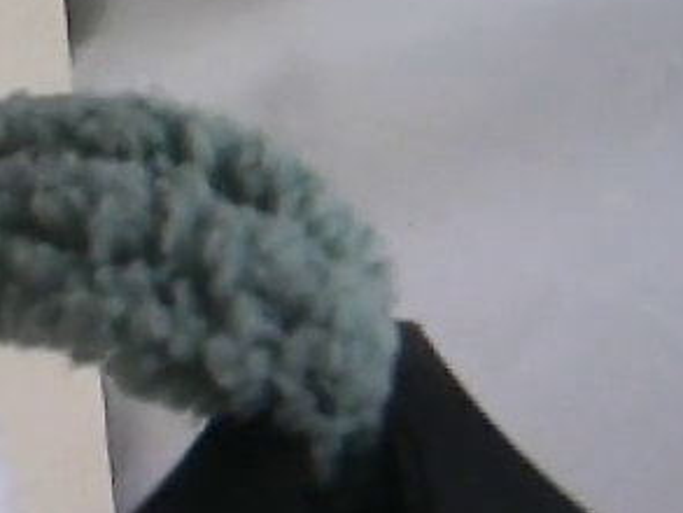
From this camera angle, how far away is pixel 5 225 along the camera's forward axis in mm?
99

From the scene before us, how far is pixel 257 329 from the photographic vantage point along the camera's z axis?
0.319ft

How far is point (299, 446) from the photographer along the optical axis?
93mm

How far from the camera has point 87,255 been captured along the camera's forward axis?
99 millimetres

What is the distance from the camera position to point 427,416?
9.6cm

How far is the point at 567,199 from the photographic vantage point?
16.74 inches

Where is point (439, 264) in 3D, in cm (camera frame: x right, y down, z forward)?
(3.8, 0.3, 44.7)

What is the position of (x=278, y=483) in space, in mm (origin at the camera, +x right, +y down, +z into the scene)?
(-5, 16, 86)

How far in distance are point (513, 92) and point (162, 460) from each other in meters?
0.218

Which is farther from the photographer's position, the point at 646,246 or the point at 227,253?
the point at 646,246

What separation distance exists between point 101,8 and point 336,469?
461 millimetres

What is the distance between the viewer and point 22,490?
0.455m

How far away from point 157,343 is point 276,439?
0.042 feet

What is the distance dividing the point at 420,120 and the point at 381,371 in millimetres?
355

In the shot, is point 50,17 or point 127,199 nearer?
point 127,199

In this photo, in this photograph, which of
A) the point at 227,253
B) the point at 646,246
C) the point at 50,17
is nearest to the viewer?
the point at 227,253

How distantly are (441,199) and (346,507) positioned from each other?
35.4 centimetres

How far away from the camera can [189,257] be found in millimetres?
100

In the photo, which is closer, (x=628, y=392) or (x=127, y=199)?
(x=127, y=199)

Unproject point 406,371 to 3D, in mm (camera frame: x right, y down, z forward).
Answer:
(6, 10, 105)

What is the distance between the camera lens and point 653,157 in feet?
1.352

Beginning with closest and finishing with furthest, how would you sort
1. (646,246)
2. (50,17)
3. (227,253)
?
1. (227,253)
2. (646,246)
3. (50,17)
